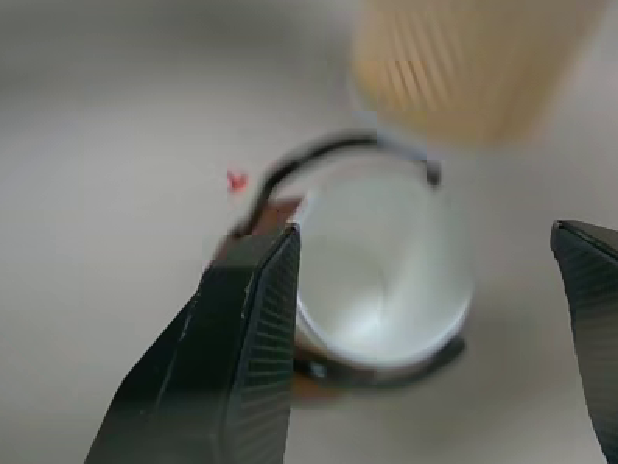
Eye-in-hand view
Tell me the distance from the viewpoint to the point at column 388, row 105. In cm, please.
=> The depth of the point at column 388, row 105 is 18.2 cm.
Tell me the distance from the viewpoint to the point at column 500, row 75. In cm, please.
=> The distance between the lens and the point at column 500, row 75 is 15.7 cm.
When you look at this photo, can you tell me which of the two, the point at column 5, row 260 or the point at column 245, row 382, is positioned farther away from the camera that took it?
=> Of the point at column 5, row 260 and the point at column 245, row 382, the more remote from the camera is the point at column 5, row 260.
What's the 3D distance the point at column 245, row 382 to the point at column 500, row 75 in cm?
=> The estimated distance from the point at column 500, row 75 to the point at column 245, row 382 is 12.1 cm.
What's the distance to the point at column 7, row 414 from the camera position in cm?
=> The camera is separated from the point at column 7, row 414 by 30.3 cm.
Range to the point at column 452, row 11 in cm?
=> Relative to the camera, the point at column 452, row 11 sits at a depth of 14.7 cm.
